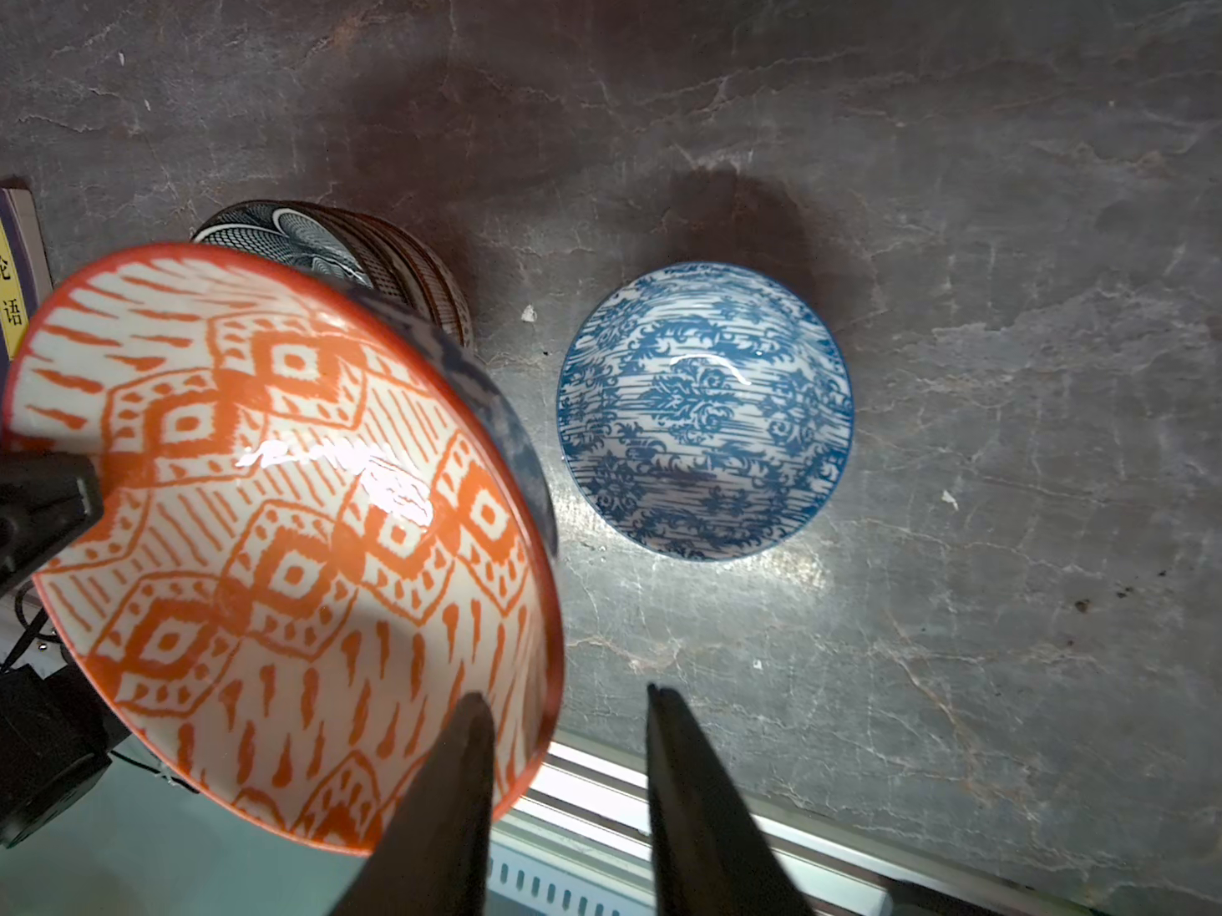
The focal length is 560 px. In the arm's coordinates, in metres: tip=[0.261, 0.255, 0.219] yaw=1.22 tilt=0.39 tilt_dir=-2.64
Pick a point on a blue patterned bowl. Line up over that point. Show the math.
Blue patterned bowl: pixel (707, 406)
Going straight down, the gripper lands at: (564, 727)
Offset right in the picture ≈ 0.011 m
Offset up in the picture ≈ 0.013 m
Picture right, in the arm's axes = (cos(yaw), sin(yaw)) = (cos(1.22), sin(1.22)) = (0.344, 0.939)
Picture up, in the arm's axes = (-sin(yaw), cos(yaw)) = (-0.939, 0.344)
Move = offset right × picture right + offset up × picture up = 0.011 × (0.344, 0.939) + 0.013 × (-0.939, 0.344) = (-0.008, 0.015) m
Target = tip + move = (0.261, 0.255) + (-0.008, 0.015) = (0.253, 0.270) m
Distance to move = √((-0.008)² + 0.015²) = 0.017 m
Lined up before moving (within 0.02 m)? 0.017 < 0.02, so yes
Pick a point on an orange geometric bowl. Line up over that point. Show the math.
Orange geometric bowl: pixel (306, 579)
Going straight down, the gripper lands at: (564, 727)
Offset right in the picture ≈ -0.082 m
Offset up in the picture ≈ -0.005 m, after correcting for the viewing angle (in raw pixels, the point is above the landing spot)
Picture right, in the arm's axes = (cos(yaw), sin(yaw)) = (cos(1.22), sin(1.22)) = (0.344, 0.939)
Picture up, in the arm's axes = (-sin(yaw), cos(yaw)) = (-0.939, 0.344)
Move = offset right × picture right + offset up × picture up = -0.082 × (0.344, 0.939) + (-0.005) × (-0.939, 0.344) = (-0.024, -0.079) m
Target = tip + move = (0.261, 0.255) + (-0.024, -0.079) = (0.237, 0.176) m
Distance to move = √((-0.024)² + (-0.079)²) = 0.083 m
Lined up before moving (within 0.02 m)? 0.083 ≥ 0.02, so no
